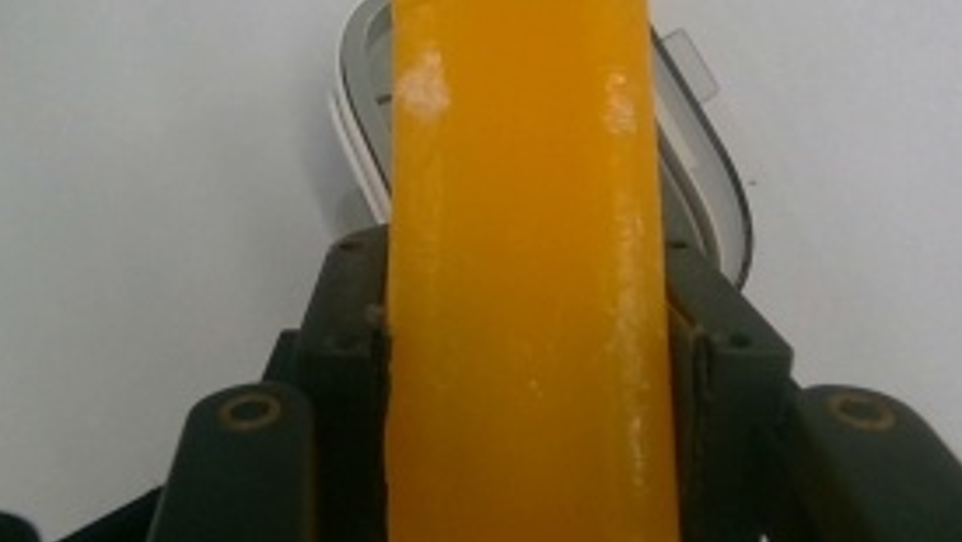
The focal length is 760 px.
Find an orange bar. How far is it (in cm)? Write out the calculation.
Pixel: (519, 260)
Edge pixels: (389, 265), (662, 260)
Apparent span = √((662 - 389)² + (265 - 260)²) = 273 px
Actual span ≈ 3.0 cm
Distance from the camera = focal length · actual span / apparent span = 760 · 3.0 / 273 = 8.4 cm
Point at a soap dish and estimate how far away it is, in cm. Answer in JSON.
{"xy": [704, 155], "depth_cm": 18.5}
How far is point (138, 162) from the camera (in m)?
0.248
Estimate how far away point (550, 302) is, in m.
0.081
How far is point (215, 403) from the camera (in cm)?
7.2
